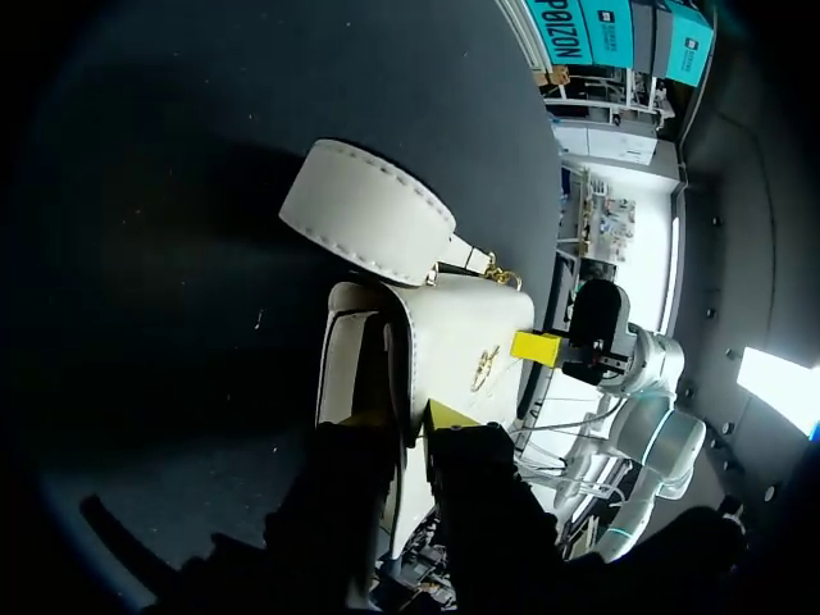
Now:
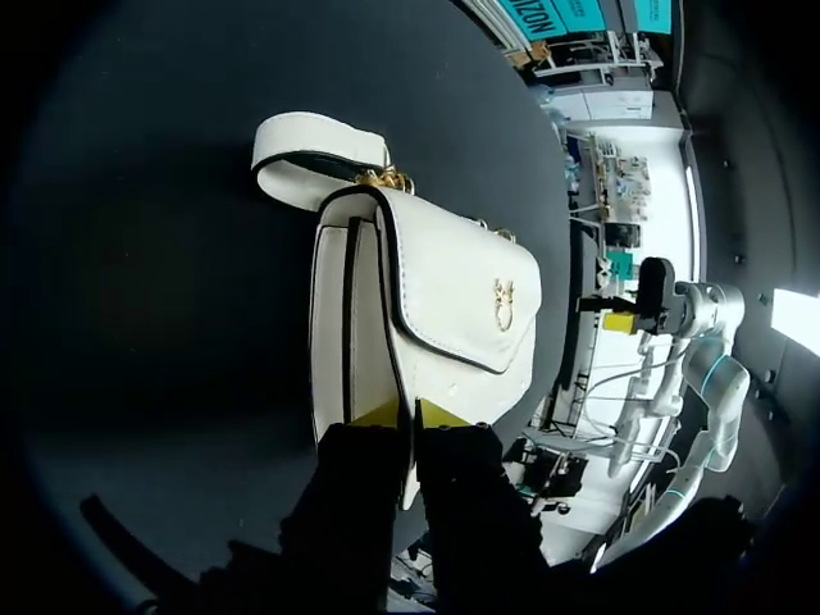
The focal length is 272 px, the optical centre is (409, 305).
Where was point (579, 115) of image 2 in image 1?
[578, 149]
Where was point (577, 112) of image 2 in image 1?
[576, 145]
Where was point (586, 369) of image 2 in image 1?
[541, 398]
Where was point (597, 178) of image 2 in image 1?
[582, 213]
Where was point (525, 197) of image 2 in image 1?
[525, 216]
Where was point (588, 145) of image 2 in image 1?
[580, 179]
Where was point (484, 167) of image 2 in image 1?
[494, 170]
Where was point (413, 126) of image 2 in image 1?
[426, 95]
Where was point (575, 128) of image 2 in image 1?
[571, 161]
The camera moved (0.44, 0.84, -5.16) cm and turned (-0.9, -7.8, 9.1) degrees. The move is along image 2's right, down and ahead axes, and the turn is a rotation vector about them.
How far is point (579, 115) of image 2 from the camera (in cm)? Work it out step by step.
Same point in image 1: (578, 149)
Lens distortion: too large to triangulate
Depth by eye ≈ 267.5 cm
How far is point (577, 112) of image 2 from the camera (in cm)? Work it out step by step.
Same point in image 1: (576, 145)
Lens distortion: too large to triangulate
Depth by eye ≈ 260.1 cm
